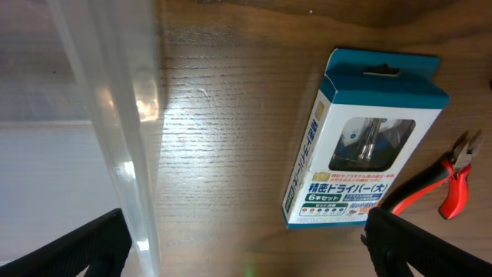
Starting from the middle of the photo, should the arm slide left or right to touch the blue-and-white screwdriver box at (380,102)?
right

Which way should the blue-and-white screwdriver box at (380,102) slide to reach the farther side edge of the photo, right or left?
left

